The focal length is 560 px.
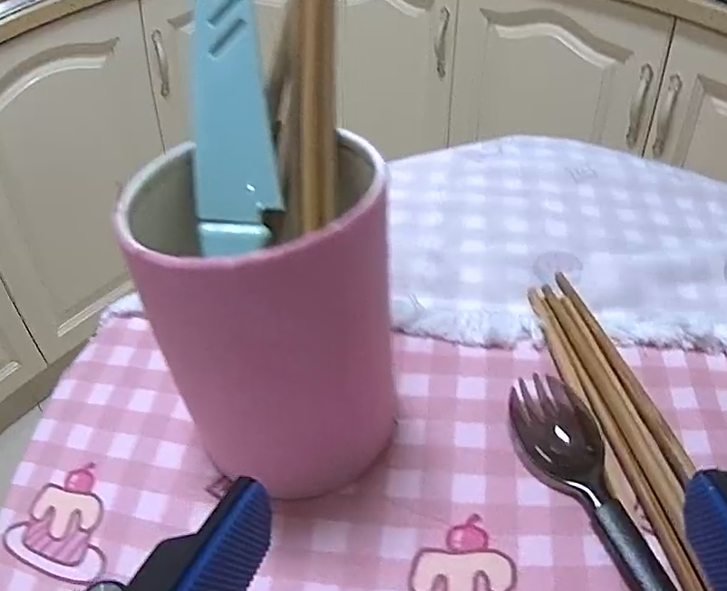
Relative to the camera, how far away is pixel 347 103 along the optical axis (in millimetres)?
1292

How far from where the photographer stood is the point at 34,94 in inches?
33.19

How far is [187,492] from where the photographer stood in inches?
7.90

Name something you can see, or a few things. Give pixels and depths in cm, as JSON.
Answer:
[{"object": "dark spork", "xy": [598, 493], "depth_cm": 18.2}, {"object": "blue sheathed knife", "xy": [231, 121], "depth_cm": 17.3}, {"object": "pink cup", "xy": [267, 339], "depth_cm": 14.4}, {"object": "white fringed checked cloth", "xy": [653, 248], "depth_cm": 29.3}]

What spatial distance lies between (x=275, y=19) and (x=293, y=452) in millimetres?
1177

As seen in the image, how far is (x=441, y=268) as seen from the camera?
0.951 feet

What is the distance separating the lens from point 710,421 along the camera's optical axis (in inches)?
8.04

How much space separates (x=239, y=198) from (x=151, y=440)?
4.41 inches

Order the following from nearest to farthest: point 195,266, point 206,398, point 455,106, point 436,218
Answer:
point 195,266
point 206,398
point 436,218
point 455,106

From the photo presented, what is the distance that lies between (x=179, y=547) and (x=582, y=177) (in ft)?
1.125

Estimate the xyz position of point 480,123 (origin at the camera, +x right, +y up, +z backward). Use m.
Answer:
(0.217, 0.335, -1.028)

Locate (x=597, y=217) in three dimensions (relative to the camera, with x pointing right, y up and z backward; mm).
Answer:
(143, 50, -320)

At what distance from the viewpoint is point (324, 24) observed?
163 millimetres

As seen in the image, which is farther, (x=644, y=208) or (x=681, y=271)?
(x=644, y=208)

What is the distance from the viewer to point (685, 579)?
0.152m

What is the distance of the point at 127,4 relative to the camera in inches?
34.85

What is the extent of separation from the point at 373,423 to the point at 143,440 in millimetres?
103

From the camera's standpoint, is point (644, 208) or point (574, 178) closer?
point (644, 208)
